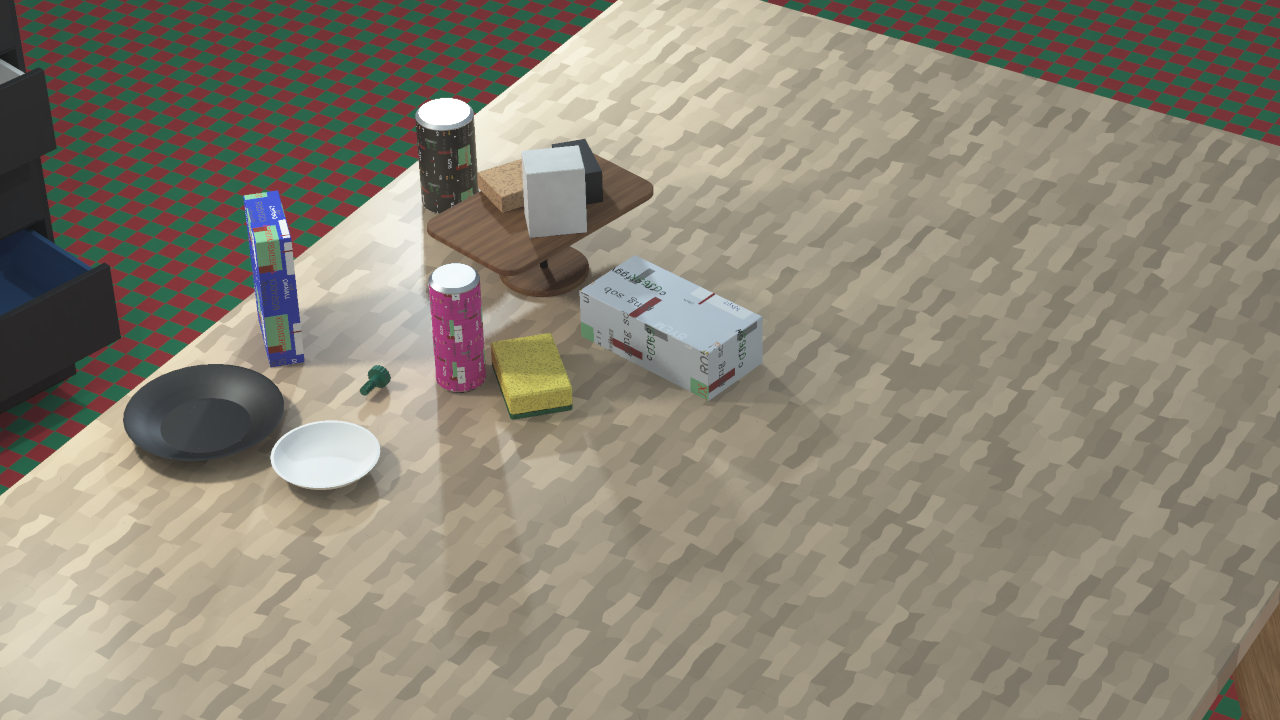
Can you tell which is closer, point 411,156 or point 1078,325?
point 1078,325

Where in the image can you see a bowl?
(325, 454)

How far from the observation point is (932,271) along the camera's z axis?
3.218 m

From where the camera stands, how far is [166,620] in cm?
277.2

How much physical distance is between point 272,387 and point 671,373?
41.7 cm

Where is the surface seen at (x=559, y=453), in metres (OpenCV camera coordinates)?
(-0.082, 0.095, 2.968)

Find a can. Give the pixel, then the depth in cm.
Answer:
(457, 327), 300.0 cm

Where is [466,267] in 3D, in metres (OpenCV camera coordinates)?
(-0.179, -0.096, 3.005)

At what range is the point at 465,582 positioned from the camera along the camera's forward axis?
280.8cm

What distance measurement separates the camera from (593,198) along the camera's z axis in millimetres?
3178

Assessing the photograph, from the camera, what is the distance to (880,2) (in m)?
5.397

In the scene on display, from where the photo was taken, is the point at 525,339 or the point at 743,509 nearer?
the point at 743,509

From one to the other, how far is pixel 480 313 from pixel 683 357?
21.6cm

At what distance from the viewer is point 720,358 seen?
3019 mm

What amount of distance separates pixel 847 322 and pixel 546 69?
0.644m

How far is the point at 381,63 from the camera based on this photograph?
5.254m

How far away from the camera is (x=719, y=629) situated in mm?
2746

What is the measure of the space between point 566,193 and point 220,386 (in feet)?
1.375

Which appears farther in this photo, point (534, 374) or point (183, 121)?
point (183, 121)
